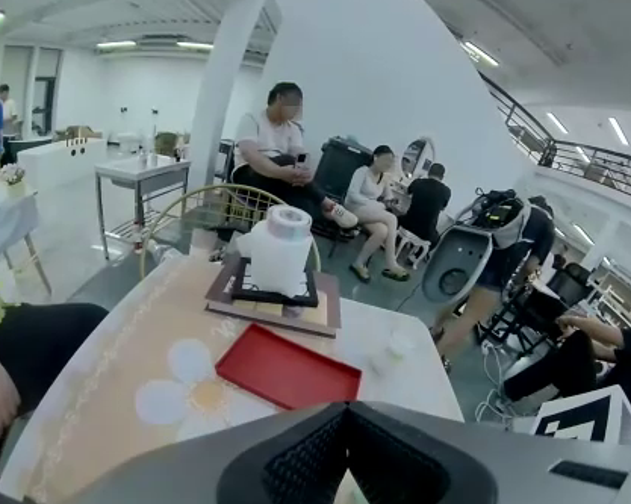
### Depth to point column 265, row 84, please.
2584 mm.

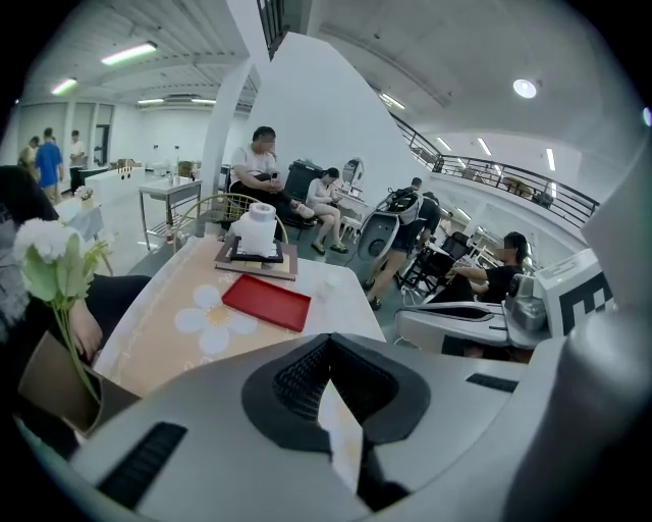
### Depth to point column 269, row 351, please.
79 mm.

